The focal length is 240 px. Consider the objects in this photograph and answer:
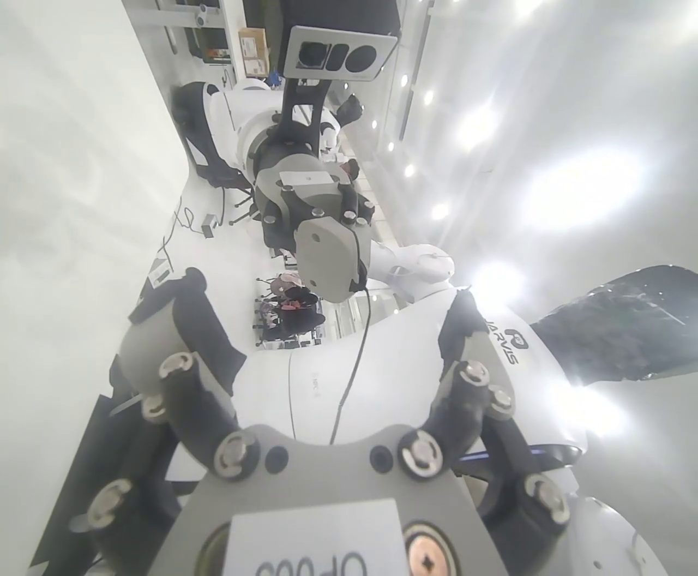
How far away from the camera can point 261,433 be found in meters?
0.06

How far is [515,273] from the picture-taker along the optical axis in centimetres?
384.0

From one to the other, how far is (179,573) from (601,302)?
2.035 feet

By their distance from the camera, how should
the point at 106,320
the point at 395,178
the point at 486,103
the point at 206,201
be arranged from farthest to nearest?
the point at 395,178 → the point at 486,103 → the point at 206,201 → the point at 106,320

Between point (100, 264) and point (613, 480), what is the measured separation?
4.32 meters

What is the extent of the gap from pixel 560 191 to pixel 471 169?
1.39 m

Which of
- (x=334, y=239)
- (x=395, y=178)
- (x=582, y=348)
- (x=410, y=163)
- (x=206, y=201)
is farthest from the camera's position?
(x=395, y=178)

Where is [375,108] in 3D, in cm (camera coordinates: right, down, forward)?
(95.0, -418.8, 573.8)

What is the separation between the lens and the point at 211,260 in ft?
8.06

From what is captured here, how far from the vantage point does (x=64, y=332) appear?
25.8cm

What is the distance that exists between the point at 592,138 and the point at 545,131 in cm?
52.9

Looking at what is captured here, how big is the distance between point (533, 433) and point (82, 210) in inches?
24.40

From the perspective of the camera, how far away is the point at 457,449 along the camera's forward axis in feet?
0.20

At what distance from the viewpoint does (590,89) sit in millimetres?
2597

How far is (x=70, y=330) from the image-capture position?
26.5cm

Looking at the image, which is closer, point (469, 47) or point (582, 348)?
point (582, 348)

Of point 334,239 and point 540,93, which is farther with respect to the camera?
point 540,93

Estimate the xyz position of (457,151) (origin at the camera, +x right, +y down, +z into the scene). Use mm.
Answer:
(2113, -2334, 4207)

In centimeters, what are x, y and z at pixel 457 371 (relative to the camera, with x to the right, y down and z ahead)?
(4.1, 2.9, 8.1)

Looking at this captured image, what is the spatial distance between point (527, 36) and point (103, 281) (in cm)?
484.2

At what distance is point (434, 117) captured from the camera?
4.50 meters

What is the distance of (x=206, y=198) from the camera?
245.4 centimetres
